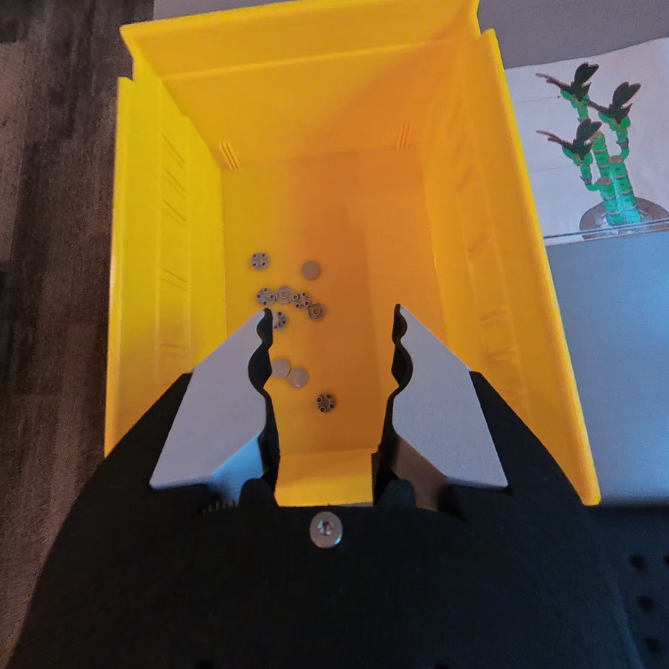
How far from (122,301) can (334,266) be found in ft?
0.503

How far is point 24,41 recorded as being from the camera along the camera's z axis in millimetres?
1209

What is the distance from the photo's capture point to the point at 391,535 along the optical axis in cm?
4.9

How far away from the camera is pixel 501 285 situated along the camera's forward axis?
0.159 metres

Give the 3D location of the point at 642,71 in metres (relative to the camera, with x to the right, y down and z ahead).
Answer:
(0.279, -0.238, 0.254)

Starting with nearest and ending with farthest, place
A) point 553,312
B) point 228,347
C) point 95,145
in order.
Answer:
point 228,347 → point 553,312 → point 95,145

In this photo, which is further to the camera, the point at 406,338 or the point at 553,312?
the point at 553,312

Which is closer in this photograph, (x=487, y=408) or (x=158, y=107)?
(x=487, y=408)

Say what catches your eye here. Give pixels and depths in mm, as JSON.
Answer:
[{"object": "yellow bin", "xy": [325, 90], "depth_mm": 206}]

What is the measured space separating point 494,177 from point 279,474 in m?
0.228

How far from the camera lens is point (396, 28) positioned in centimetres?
17.4

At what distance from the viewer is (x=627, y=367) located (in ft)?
0.724

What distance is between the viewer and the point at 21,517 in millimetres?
909

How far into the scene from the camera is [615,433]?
214mm

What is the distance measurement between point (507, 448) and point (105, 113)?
5.613ft

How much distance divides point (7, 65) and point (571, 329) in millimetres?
2174

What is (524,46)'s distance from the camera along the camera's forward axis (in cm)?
26.8

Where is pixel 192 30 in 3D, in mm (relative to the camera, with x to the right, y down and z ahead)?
(-86, -183, 169)
